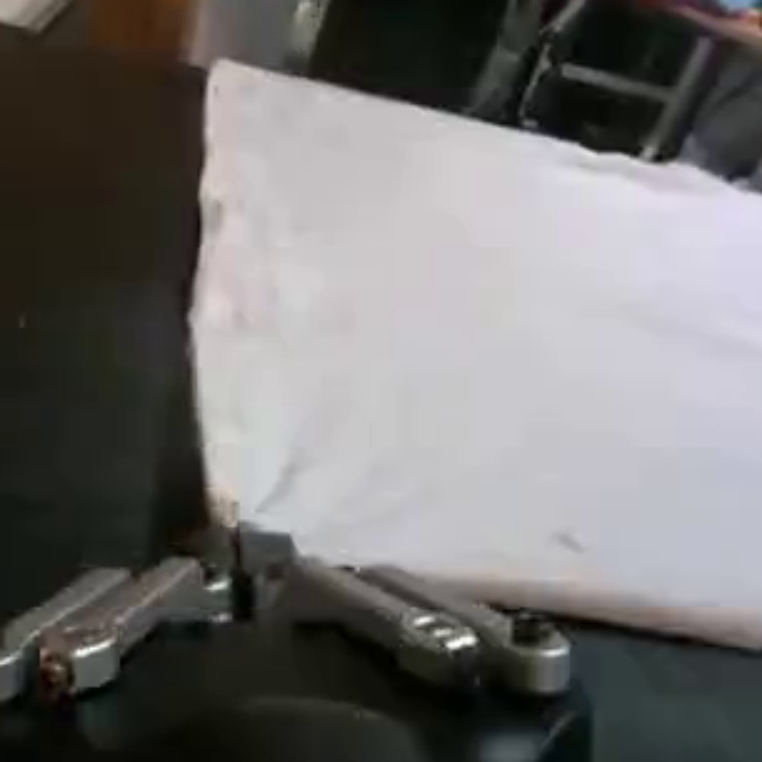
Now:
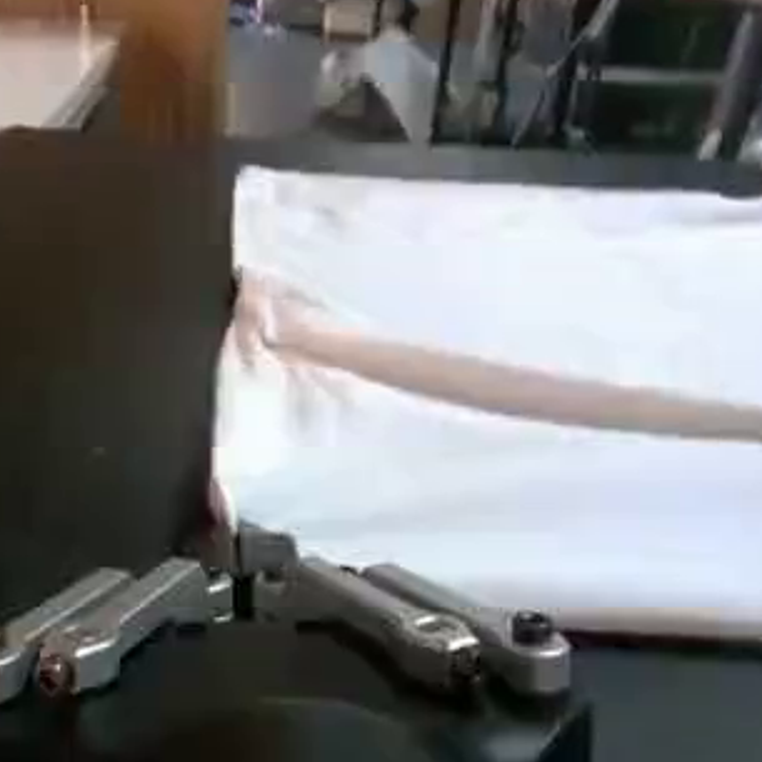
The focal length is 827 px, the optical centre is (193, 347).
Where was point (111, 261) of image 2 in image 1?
[51, 161]
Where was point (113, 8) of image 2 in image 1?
out of view
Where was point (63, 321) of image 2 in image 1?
out of view
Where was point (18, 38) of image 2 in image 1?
out of view
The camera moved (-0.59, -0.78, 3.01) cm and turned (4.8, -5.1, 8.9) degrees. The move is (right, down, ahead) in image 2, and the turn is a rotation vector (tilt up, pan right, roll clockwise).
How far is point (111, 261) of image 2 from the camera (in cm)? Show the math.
Same point in image 1: (51, 161)
Lens distortion: small
Corrected for the turn = (51, 161) rotated by (-4.8, 5.1, -8.9) degrees = (106, 252)
Disparity in y = 252 - 261 = -9 px, too small to triangulate
Depth by eye ≈ 41.9 cm
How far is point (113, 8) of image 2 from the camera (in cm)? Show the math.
Same point in image 1: out of view, so can't triangulate
Depth by eye ≈ 114.1 cm
